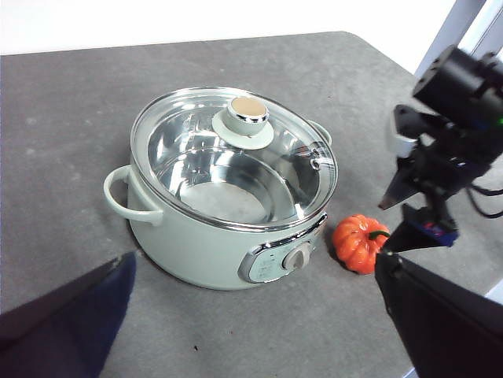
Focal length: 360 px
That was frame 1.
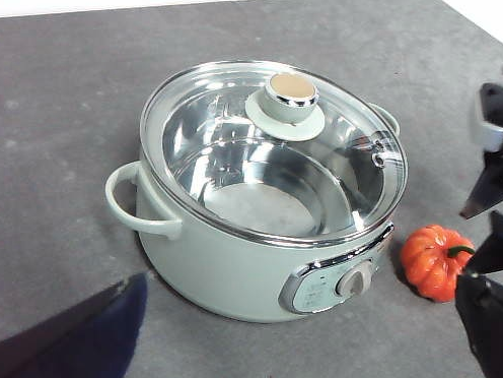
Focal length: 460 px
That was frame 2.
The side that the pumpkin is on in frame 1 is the right.
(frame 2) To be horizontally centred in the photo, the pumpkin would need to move left.
